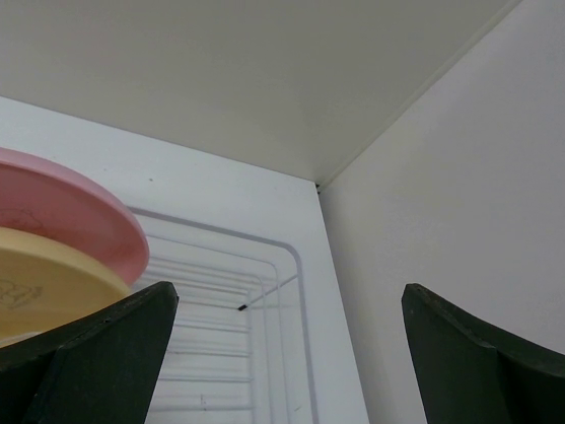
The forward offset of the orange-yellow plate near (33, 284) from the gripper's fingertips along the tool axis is 5.4 cm.
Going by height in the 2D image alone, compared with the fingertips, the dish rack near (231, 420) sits lower.
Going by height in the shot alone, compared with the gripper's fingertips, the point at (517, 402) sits lower.
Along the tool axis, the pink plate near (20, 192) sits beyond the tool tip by 9.9 cm.
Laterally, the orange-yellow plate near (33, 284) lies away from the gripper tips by 16.1 cm to the left.
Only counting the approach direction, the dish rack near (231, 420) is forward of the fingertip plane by 4.5 cm.
